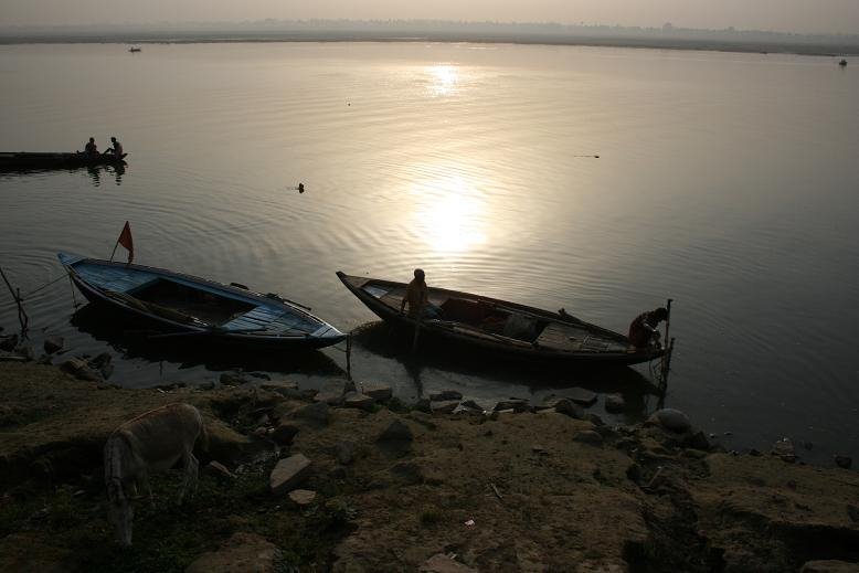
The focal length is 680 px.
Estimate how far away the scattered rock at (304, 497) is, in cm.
860.2
